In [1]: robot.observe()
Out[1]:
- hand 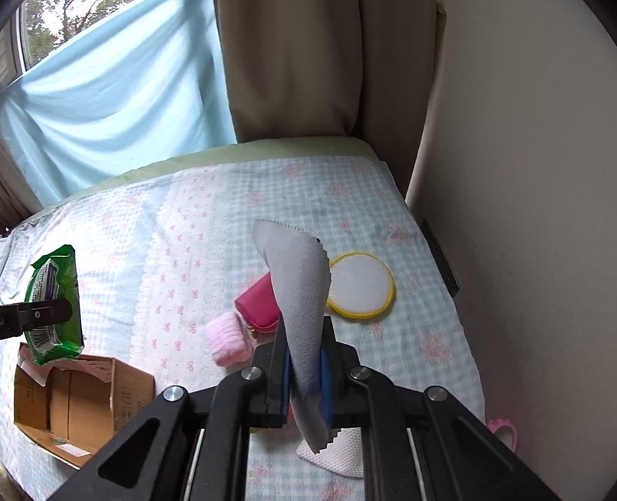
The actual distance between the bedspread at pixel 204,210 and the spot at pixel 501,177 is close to 617 mm.
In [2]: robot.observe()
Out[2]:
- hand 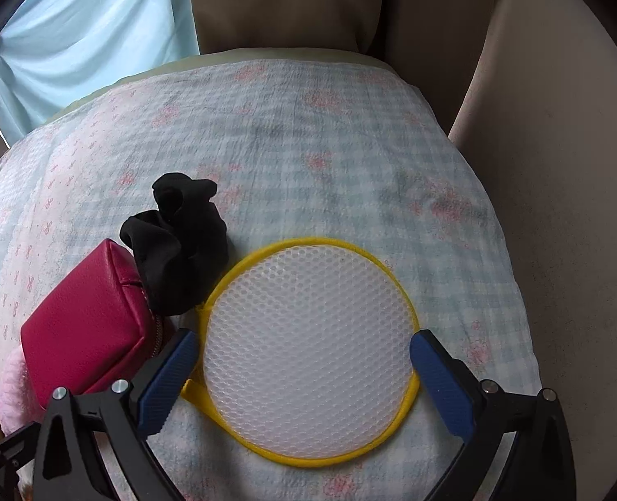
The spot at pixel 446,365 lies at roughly 75 mm from the camera.
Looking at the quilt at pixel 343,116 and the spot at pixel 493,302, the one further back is the quilt at pixel 343,116.
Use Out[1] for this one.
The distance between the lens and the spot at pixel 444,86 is 470 mm.
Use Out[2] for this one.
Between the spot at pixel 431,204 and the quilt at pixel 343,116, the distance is 120 mm.
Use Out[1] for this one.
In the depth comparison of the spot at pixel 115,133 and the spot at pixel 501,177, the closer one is the spot at pixel 501,177.
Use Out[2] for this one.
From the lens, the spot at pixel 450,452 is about 84 mm away.
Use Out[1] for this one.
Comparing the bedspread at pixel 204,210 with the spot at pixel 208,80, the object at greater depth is the spot at pixel 208,80.
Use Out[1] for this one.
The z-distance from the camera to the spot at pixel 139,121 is 717 mm.
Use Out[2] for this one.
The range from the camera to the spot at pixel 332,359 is 100 mm.
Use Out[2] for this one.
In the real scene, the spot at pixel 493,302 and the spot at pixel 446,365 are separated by 89 mm, point to point.
